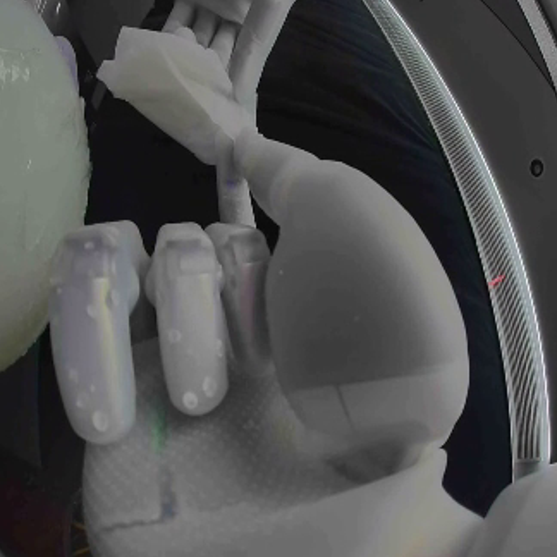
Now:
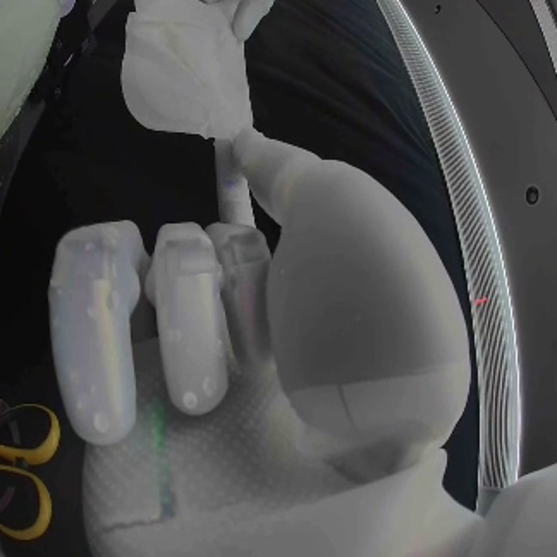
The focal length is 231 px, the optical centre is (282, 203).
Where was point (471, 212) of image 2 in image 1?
[479, 194]
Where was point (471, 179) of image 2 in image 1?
[475, 161]
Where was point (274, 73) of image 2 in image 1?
[272, 98]
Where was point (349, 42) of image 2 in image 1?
[340, 48]
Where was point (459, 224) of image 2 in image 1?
[468, 206]
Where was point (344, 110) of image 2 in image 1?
[344, 121]
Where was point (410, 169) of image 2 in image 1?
[414, 164]
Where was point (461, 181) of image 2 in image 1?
[465, 164]
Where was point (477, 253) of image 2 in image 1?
[488, 234]
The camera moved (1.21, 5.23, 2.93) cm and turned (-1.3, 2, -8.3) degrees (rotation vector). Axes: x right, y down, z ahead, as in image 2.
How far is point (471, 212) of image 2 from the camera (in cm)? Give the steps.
In image 1: (479, 194)
Lens distortion: too large to triangulate
Estimated depth ≈ 104.8 cm
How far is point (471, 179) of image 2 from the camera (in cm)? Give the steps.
In image 1: (475, 161)
Lens distortion: too large to triangulate
Estimated depth ≈ 107.2 cm
